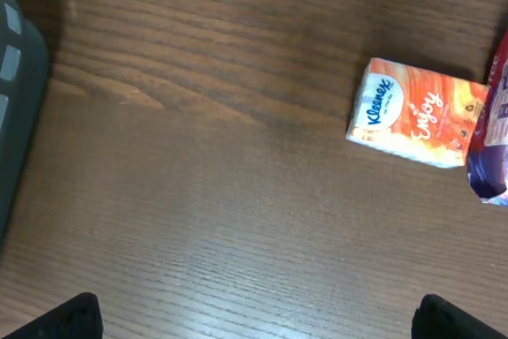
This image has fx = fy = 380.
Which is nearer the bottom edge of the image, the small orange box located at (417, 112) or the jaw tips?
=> the jaw tips
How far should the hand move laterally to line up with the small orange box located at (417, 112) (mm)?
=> right 101 millimeters
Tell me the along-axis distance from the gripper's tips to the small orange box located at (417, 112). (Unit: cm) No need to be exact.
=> 16 centimeters
